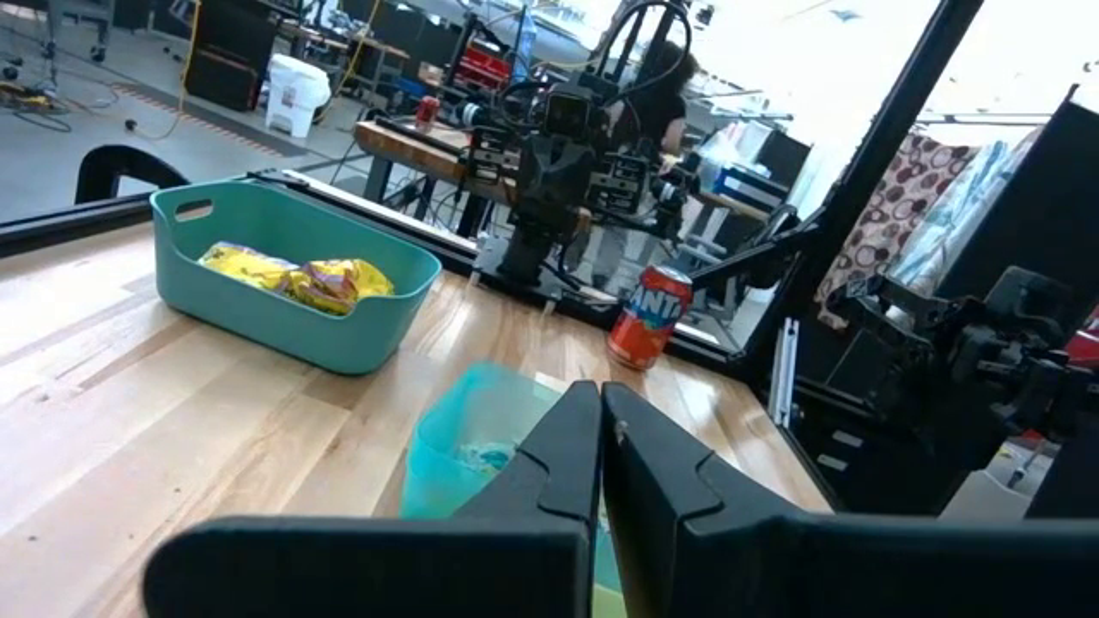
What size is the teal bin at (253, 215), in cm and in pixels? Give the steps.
Physical span ≈ 19.3 cm
Opposite edges: (154, 217), (410, 321)
Span in pixels = sqrt((410 - 154)^2 + (321 - 217)^2) = 276 px
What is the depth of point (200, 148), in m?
3.668
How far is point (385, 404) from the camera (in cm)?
42.1
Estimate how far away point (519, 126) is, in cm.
59.1
